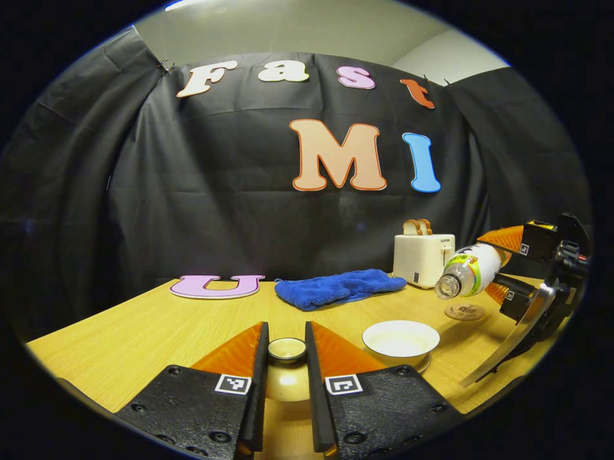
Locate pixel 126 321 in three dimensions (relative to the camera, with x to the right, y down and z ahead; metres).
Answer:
(-0.312, 0.184, 0.219)

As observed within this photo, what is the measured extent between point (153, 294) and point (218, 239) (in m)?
0.328

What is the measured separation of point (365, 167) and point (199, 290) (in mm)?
742

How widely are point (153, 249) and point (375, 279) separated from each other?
0.779 m

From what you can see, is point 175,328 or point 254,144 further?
point 254,144

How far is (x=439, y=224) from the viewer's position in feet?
2.620

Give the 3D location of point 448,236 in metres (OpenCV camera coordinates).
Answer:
(0.421, 0.018, 0.504)

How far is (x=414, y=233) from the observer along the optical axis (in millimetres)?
614

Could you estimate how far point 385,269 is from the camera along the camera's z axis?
75.9cm

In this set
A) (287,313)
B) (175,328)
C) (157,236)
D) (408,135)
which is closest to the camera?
(175,328)

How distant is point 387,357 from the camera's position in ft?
0.426

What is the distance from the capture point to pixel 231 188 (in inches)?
26.50

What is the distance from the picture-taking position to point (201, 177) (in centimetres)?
66.2

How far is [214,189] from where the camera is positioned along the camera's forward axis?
66.8 centimetres

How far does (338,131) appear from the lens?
0.716 metres

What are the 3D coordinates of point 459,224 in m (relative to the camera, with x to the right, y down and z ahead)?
(0.764, -0.034, 0.813)

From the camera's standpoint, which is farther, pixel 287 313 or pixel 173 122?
pixel 173 122

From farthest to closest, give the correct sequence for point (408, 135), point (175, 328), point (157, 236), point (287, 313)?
point (408, 135) → point (157, 236) → point (287, 313) → point (175, 328)

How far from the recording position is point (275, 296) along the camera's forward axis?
1.634 ft

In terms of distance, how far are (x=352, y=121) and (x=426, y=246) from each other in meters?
0.623

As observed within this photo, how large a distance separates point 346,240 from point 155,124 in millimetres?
1011

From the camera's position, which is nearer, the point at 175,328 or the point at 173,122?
the point at 175,328

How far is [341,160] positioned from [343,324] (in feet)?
2.052
